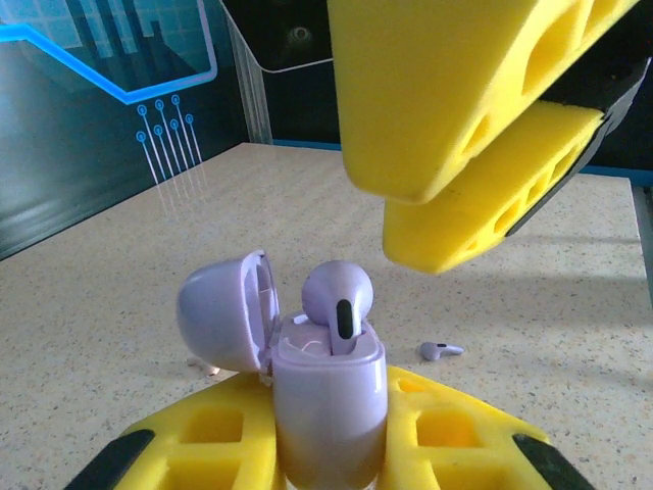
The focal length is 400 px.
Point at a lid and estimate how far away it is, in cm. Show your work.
Pixel: (228, 303)
Endpoints: (217, 263), (241, 371)
Size in pixels = √((241 - 217)² + (371 - 263)²) = 111 px
True size ≈ 1.8 cm
Depth = focal length × true size / size in pixels = 400 × 1.8 / 111 = 6.5 cm
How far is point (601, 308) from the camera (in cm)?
34.0
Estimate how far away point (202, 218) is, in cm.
56.7
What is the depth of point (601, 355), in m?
0.299
